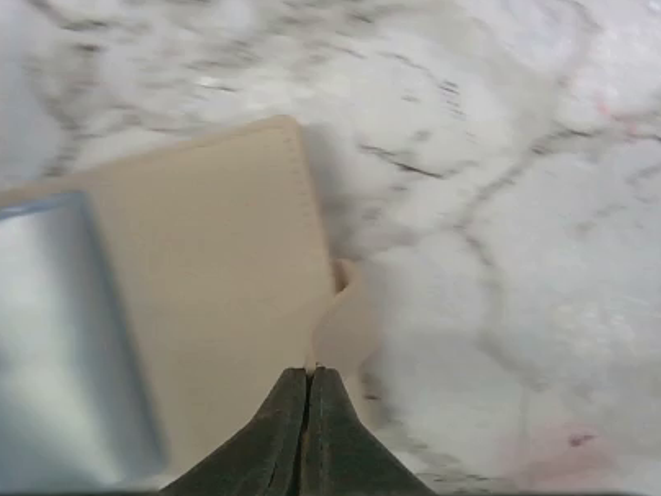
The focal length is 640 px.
1. What's the depth of point (203, 328) in this frame?
201 mm.
2. what is distance of point (517, 393) to the camera
194 mm.
3. Would you say point (195, 97) lies more than 400 mm from where the camera is? (Y/N)
N.
4. Depth estimate for point (175, 54), please.
196 mm.
5. Estimate depth: point (555, 202).
184 mm.
6. Say the depth of point (594, 23).
175 mm.
